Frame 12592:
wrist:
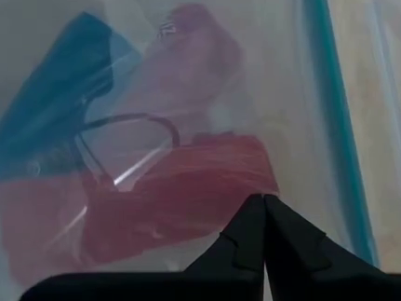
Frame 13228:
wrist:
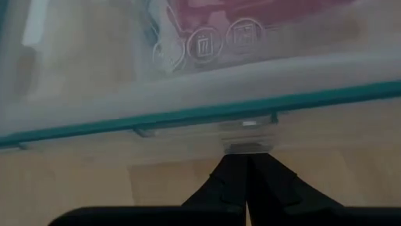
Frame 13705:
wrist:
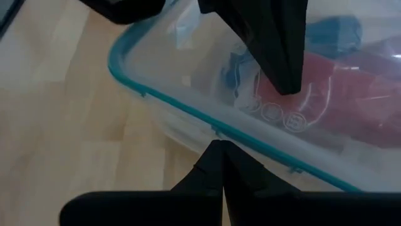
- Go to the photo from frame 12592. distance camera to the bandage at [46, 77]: 15 centimetres
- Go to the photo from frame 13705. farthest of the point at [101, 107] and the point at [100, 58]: the point at [100, 58]
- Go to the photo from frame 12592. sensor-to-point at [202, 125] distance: 14 centimetres
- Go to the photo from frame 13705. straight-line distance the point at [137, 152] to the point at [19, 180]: 11 centimetres
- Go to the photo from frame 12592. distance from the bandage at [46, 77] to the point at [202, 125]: 8 centimetres
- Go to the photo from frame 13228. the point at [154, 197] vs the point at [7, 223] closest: the point at [154, 197]
